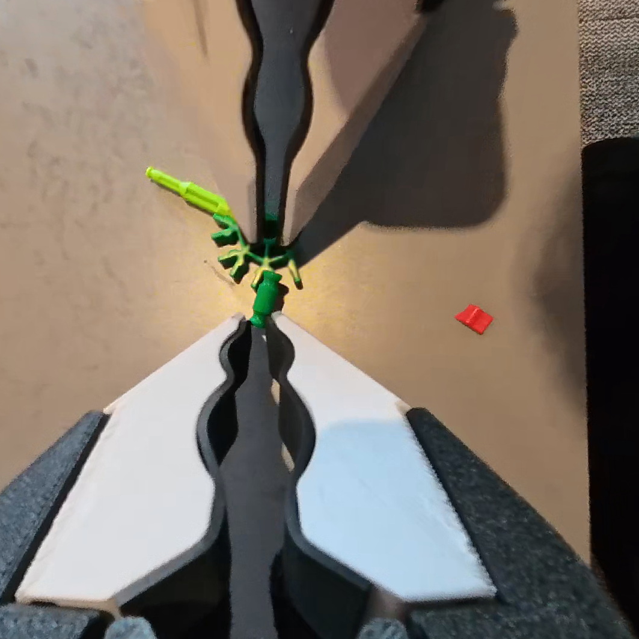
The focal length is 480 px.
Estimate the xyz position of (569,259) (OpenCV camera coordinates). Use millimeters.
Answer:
(75, -16, 162)

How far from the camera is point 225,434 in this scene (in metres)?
0.101

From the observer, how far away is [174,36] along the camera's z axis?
4.37 inches

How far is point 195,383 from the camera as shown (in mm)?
100

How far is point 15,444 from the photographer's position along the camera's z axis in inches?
6.04

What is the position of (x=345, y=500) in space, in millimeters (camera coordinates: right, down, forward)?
(4, 29, 75)

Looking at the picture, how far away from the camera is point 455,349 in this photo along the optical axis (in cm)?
15.8

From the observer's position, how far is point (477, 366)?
15.7cm

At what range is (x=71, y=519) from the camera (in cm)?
6.7

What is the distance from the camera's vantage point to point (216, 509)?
0.232 feet

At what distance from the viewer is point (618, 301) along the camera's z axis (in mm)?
237

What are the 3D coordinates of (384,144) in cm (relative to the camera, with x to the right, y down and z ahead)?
(1.9, -5.5, 16.8)
